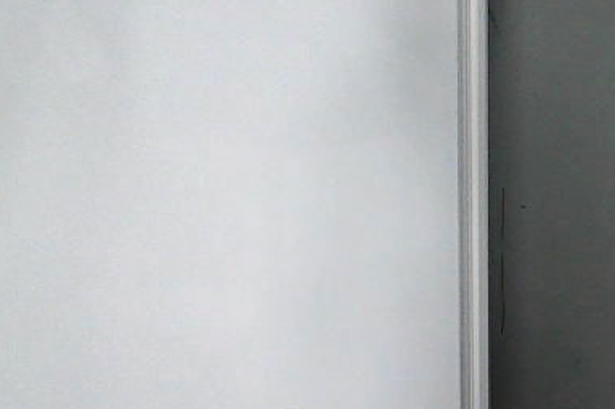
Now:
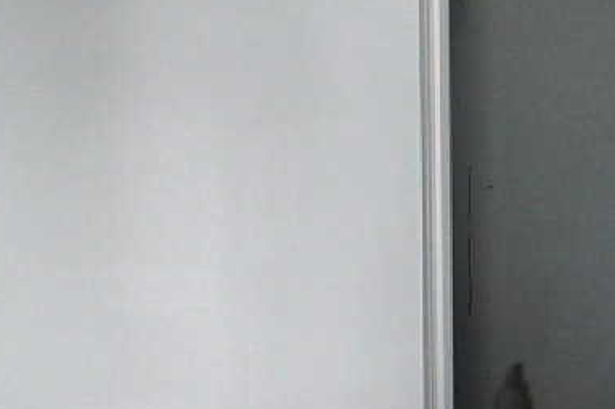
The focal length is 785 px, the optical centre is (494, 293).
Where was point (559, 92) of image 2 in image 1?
[593, 112]
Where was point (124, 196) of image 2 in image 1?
[174, 220]
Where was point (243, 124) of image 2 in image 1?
[287, 150]
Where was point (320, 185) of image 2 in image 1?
[360, 208]
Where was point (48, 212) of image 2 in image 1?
[103, 236]
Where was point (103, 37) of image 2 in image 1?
[156, 68]
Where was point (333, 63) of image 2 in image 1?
[373, 90]
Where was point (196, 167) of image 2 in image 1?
[243, 192]
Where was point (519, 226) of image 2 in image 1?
[553, 246]
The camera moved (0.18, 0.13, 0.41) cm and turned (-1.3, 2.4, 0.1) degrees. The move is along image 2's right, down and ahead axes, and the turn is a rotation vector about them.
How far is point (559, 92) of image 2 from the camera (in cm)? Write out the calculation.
Same point in image 1: (593, 112)
Lens distortion: small
Without the rotation = (593, 112) rotated by (1.3, -2.4, -0.1) degrees = (560, 94)
Disparity in y = 94 - 92 = 2 px, too small to triangulate
Depth ~ 103.3 cm
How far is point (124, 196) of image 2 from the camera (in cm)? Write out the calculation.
Same point in image 1: (174, 220)
Lens distortion: small
Without the rotation = (174, 220) rotated by (1.3, -2.4, -0.1) degrees = (134, 201)
Disparity in x = 134 - 124 = 10 px
Pixels from centre = 134 - 494 = -360 px
Depth = (focal length * move right - pixels from centre * move ahead) / disparity = (785 * 0.18 - (-360) * 0.41) / 10 = (141.3 - (-147.6)) / 10 = 288.9 / 10 = 28.9 cm
